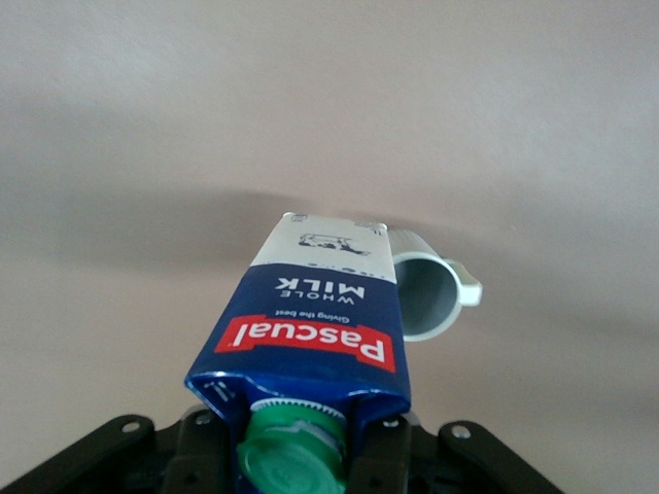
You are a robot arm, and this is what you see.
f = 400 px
Q1. How much distance lies between the green cap at pixel column 293, row 459 and the carton at pixel column 314, row 319, point to point? (in mm)
A1. 42

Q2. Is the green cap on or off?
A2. On

Q3. How far away does the surface at column 4, row 350 sit from the point where this was shot? (in mm)
A3. 458

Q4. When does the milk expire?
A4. I can't tell from this photo, as no expiry date can be read.

Q5. From where this photo was taken, how far away is the off-white cup at pixel column 425, row 295? (in mm)
A5. 387

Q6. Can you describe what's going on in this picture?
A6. A black gripper is at the bottom of the view, with a blue and white Pascual whole milk carton between its jaws, its green cap towards the camera. Just behind the carton is a pale mug with its open end and handle visible. The background is a plain, beige-pinkish surface with soft shadows.

Q7. The carton at pixel column 314, row 319 — depth? (in mm)
A7. 130

